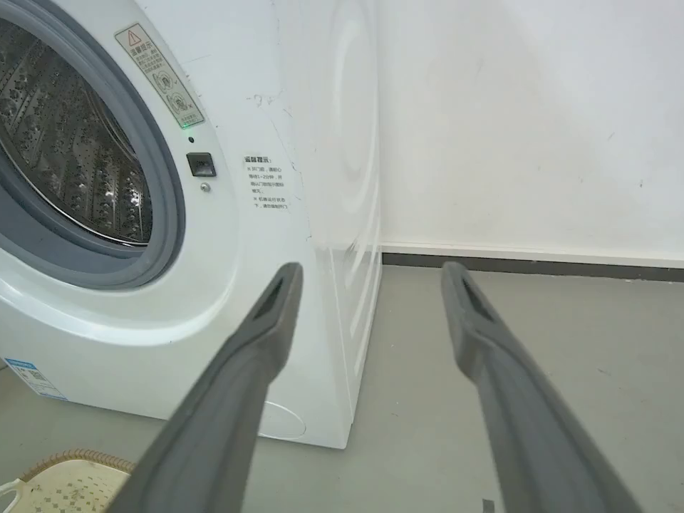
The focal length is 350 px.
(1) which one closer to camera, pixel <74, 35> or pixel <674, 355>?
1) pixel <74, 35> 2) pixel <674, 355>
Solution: 1
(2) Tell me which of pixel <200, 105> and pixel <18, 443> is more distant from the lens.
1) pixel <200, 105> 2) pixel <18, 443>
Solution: 2
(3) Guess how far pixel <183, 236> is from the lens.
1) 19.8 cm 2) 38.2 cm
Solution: 2
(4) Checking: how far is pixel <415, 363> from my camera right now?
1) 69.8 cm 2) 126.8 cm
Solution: 1
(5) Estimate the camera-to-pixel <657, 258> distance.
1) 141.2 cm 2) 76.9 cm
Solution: 2
